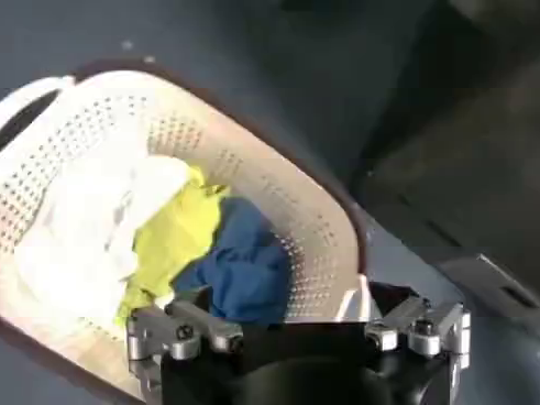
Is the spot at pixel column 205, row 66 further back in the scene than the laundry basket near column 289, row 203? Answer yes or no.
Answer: Yes.
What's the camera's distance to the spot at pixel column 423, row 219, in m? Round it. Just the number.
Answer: 0.64
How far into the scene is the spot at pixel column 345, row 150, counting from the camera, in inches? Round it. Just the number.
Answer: 30
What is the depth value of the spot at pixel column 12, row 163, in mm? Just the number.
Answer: 391
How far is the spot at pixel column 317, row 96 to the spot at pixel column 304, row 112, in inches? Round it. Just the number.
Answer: 2
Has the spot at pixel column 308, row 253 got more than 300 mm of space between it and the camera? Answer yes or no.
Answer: Yes.
